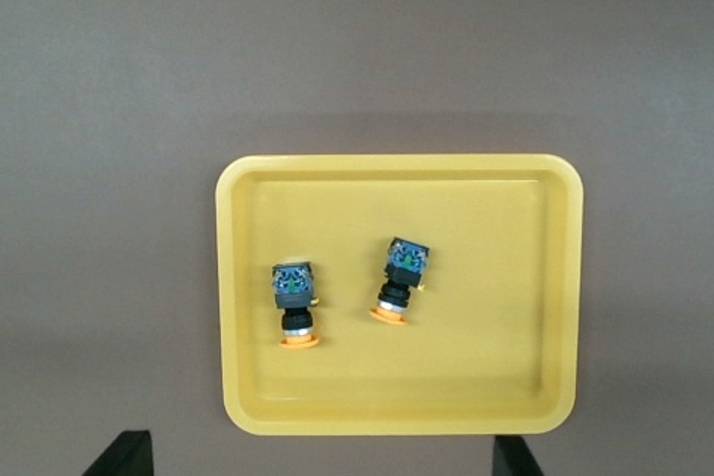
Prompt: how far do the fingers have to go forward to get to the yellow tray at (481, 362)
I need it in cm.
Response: 40.1 cm.

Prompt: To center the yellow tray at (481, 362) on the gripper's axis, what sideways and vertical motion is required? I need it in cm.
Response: Right 12.8 cm and down 11.1 cm.

